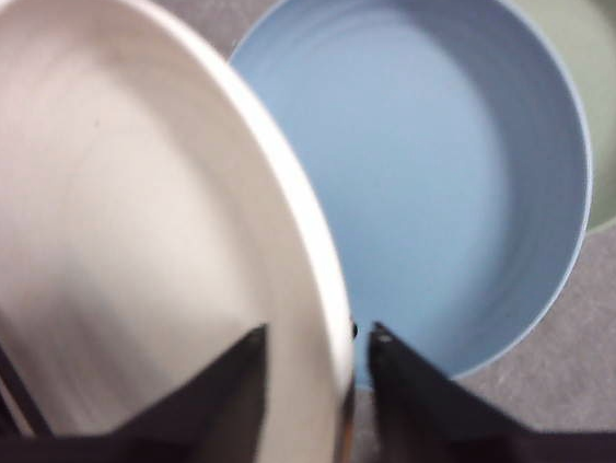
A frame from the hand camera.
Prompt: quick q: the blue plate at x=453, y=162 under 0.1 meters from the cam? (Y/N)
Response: N

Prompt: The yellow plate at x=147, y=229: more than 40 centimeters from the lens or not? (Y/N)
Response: N

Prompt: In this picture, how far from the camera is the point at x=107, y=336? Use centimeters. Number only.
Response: 19

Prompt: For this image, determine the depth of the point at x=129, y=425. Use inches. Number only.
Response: 3

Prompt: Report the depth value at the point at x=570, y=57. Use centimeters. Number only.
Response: 31

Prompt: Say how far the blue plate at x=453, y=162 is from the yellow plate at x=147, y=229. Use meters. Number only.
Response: 0.14

